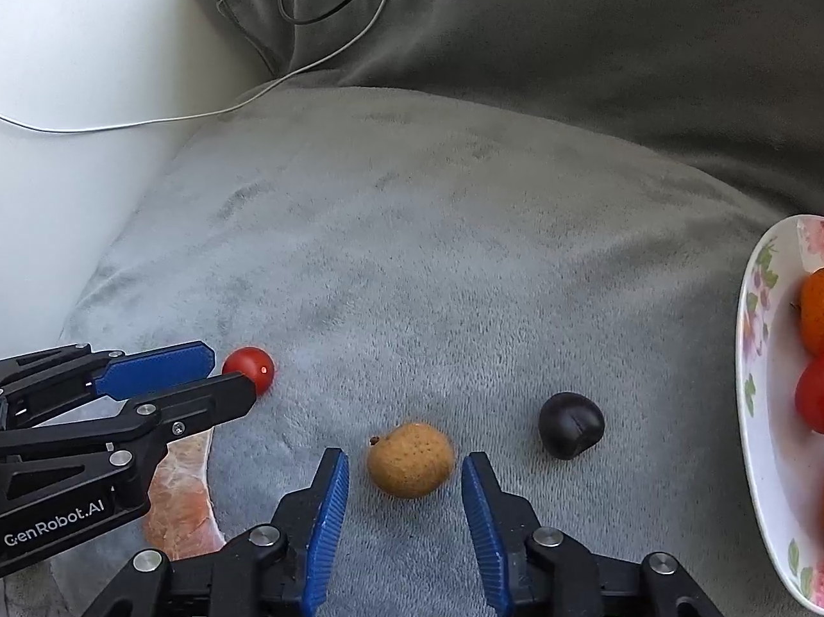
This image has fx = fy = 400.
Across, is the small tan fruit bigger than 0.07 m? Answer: No
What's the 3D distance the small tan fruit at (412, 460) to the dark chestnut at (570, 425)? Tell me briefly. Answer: Somewhere around 0.055 m.
